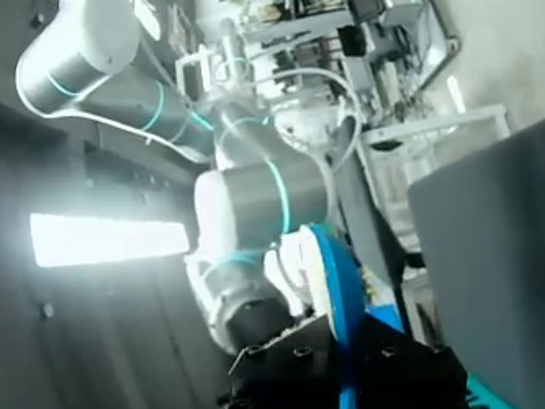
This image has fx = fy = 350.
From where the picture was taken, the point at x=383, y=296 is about 158 centimeters away.
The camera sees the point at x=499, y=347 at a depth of 37 centimeters.
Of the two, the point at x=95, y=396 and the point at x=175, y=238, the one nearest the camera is the point at x=95, y=396.
